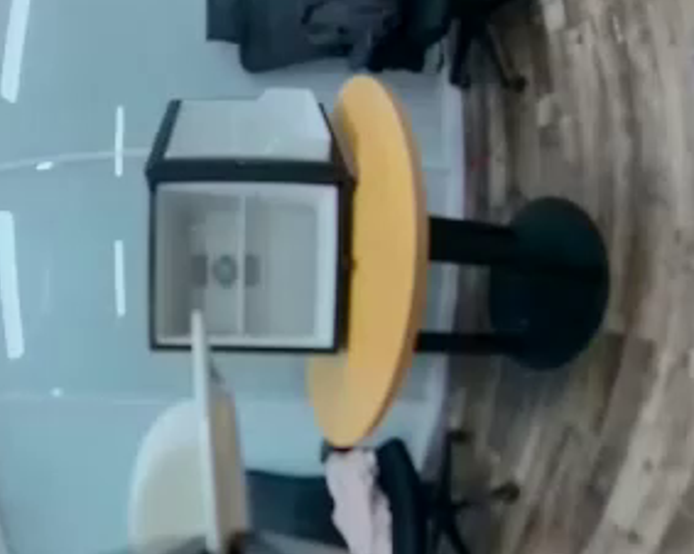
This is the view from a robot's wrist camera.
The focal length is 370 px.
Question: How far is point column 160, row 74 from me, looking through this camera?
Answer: 135.6 cm

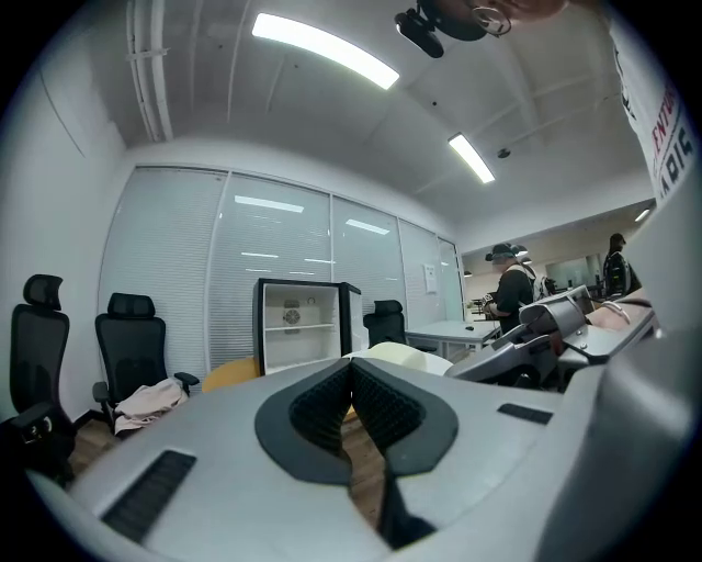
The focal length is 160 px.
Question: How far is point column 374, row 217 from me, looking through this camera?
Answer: 208.0 cm

